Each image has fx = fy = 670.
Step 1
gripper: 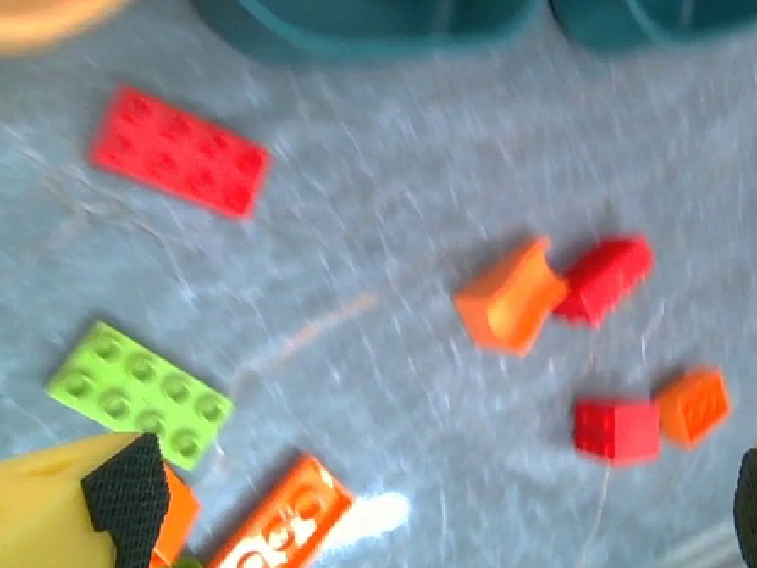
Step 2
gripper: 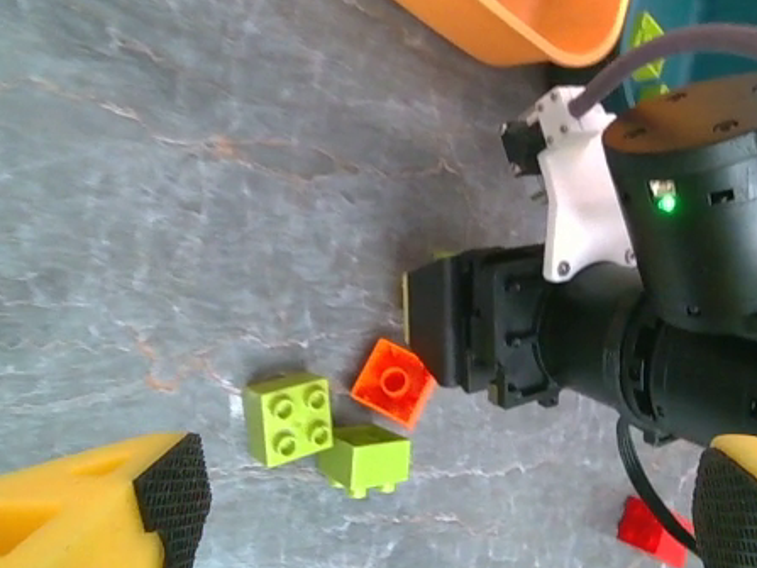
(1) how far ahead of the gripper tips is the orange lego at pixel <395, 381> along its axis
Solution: Approx. 7.4 inches.
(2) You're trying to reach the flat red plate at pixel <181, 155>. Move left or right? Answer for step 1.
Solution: Left, judging by the image.
